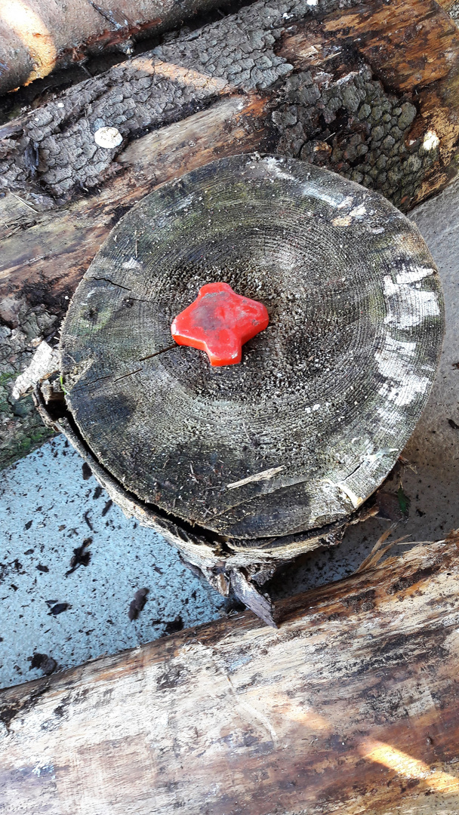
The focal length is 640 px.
<question>I need the width of the weathered log at (284, 376).</question>
<answer>29 cm</answer>
<question>camera to the weathered log at (284, 376) distance pls</question>
<answer>47 cm</answer>
